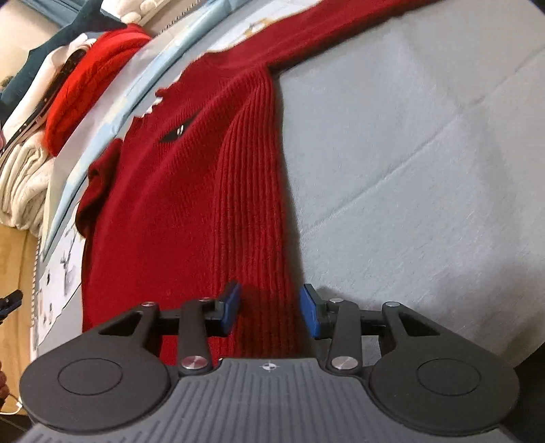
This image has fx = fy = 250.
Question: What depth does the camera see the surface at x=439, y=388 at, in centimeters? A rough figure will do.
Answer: 4 centimeters.

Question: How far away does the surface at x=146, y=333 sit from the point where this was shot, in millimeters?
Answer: 68 millimeters.

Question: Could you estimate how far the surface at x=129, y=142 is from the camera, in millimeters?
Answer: 471 millimeters.

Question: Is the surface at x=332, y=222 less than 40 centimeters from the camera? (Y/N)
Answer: Y.

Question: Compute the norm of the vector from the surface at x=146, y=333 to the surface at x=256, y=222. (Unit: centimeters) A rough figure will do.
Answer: 13 centimeters.

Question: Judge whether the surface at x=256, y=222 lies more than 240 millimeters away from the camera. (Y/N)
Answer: N.

